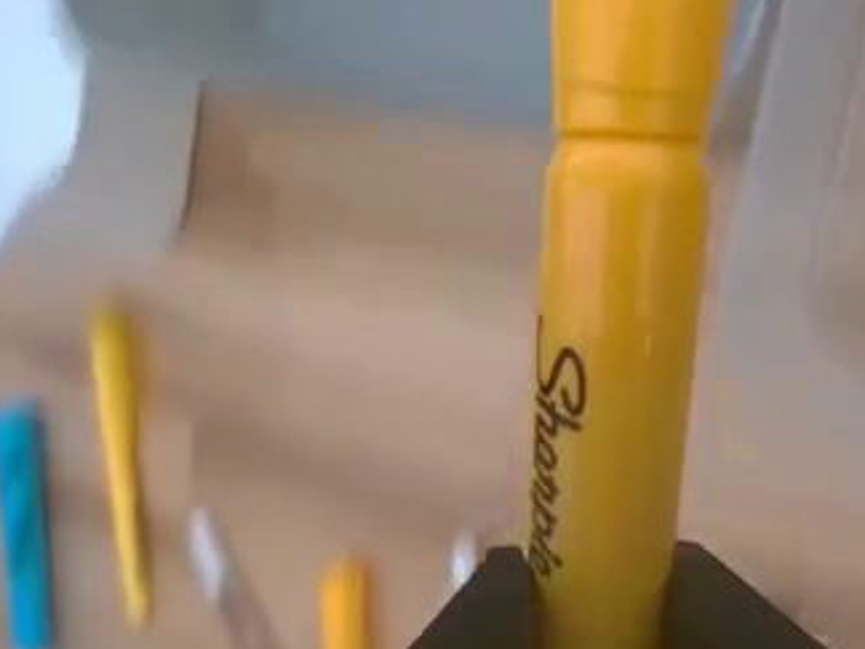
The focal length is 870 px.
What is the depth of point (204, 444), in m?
0.349
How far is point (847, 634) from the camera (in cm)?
25.5
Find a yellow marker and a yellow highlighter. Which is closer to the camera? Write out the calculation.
Yellow marker: at (113, 343), depth ≈ 35.2 cm
Yellow highlighter: at (642, 1), depth ≈ 7.8 cm
Comparison: 7.8 < 35.2
Closer: yellow highlighter
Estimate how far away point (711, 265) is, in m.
0.260
